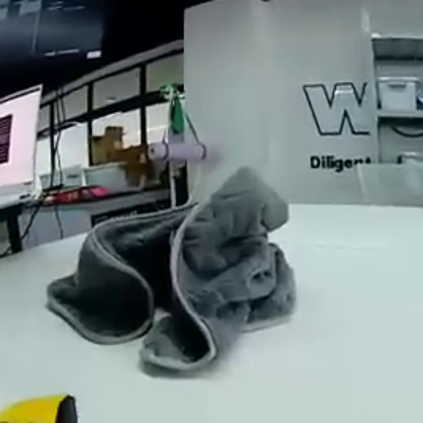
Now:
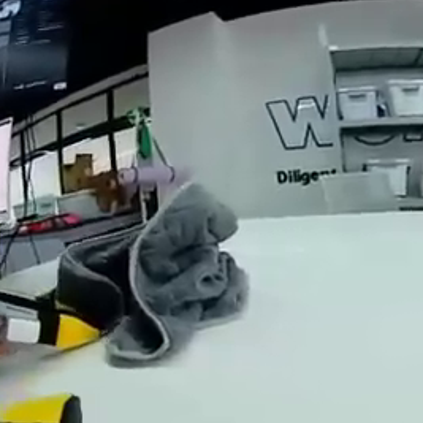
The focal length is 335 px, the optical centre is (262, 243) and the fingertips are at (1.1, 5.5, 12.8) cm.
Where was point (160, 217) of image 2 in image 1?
[208, 203]
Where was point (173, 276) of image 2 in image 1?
[220, 271]
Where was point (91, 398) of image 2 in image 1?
[116, 406]
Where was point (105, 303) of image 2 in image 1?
[136, 298]
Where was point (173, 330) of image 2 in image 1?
[219, 334]
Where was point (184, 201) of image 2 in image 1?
[235, 187]
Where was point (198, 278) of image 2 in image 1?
[249, 274]
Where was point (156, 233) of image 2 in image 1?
[203, 221]
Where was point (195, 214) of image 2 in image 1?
[248, 203]
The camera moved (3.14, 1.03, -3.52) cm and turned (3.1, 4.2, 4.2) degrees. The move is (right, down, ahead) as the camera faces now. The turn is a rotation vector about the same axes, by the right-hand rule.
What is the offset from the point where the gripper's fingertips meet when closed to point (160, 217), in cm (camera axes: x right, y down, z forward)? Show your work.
Same point in image 1: (208, 203)
Lens distortion: too large to triangulate
Estimated depth ≈ 32.4 cm
Right of the camera ≈ -10.2 cm
Down from the camera ≈ -2.5 cm
From the fingertips = (right, down, depth) − fingertips = (-10.2, -2.5, 32.4) − (1.1, 5.5, 12.8) = (-11.3, -8.0, 19.6) cm
Between the fingers? no
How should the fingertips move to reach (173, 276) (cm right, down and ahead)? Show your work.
Same point in image 1: (220, 271)
Lens distortion: too large to triangulate
Estimated depth ≈ 31.4 cm
Right of the camera ≈ -8.6 cm
Down from the camera ≈ 3.2 cm
From the fingertips = (right, down, depth) − fingertips = (-8.6, 3.2, 31.4) − (1.1, 5.5, 12.8) = (-9.7, -2.3, 18.6) cm
Between the fingers? no
